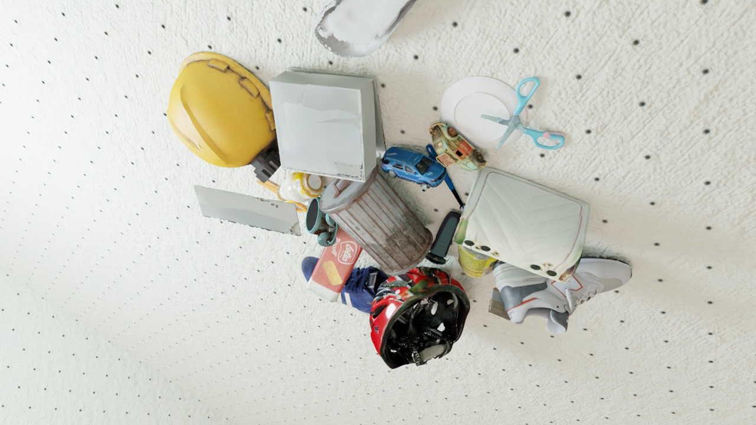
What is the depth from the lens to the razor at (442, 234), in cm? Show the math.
Edge pixels: (457, 211), (433, 263)
Real size parallel to the image plane ≈ 11.2 cm
Size in the image = √((457 - 433)² + (263 - 211)²) = 57 px
Focal length ≈ 540 px
Depth = focal length × real size / size in the image = 540 × 11.2 / 57 = 106.1 cm
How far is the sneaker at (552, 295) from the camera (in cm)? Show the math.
Edge pixels: (495, 283), (631, 275)
Real size parallel to the image plane ≈ 24.0 cm
Size in the image = √((631 - 495)² + (283 - 275)²) = 136 px
Depth = focal length × real size / size in the image = 540 × 24.0 / 136 = 95.3 cm
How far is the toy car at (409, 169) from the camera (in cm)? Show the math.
Edge pixels: (384, 153), (443, 181)
Real size parallel to the image plane ≈ 11.3 cm
Size in the image = √((443 - 384)² + (181 - 153)²) = 65 px
Depth = focal length × real size / size in the image = 540 × 11.3 / 65 = 93.9 cm
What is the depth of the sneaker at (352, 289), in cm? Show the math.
Edge pixels: (302, 260), (376, 292)
Real size parallel to the image plane ≈ 18.7 cm
Size in the image = √((376 - 302)² + (292 - 260)²) = 81 px
Depth = focal length × real size / size in the image = 540 × 18.7 / 81 = 124.7 cm
